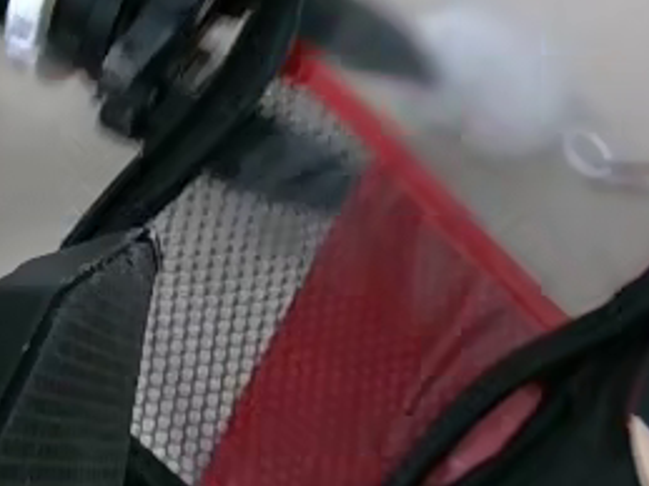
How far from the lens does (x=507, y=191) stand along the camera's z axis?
340 mm

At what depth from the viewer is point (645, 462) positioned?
0.287m

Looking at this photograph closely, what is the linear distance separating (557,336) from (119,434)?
229mm

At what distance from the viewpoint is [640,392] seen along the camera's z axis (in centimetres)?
29.9

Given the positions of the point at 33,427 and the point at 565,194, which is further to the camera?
the point at 565,194

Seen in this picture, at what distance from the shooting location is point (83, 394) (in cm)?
8.5

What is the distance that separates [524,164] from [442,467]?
11.7 centimetres

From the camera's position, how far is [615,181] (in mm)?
345

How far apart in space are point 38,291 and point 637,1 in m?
0.366

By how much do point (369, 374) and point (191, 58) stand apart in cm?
11.1

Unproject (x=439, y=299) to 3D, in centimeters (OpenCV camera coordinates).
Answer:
(3.7, 1.8, 31.4)

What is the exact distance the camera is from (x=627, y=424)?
29.3cm

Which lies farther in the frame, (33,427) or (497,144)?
(497,144)

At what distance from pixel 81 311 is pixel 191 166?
24.6 cm

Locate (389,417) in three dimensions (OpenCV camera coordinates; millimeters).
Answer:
(19, 51, 293)

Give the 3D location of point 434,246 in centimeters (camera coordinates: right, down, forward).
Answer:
(3.6, 0.1, 32.4)

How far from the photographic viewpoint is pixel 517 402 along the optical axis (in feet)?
0.968

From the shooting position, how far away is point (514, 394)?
296 millimetres

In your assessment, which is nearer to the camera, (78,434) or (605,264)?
(78,434)

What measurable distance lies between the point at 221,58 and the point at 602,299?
0.147m

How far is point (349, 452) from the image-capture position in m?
0.289
